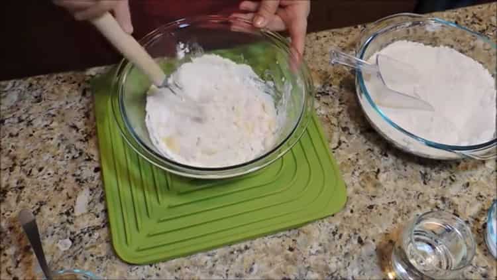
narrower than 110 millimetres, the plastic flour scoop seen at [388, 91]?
yep
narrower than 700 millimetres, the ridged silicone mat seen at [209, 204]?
yep
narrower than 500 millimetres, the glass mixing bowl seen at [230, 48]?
yep
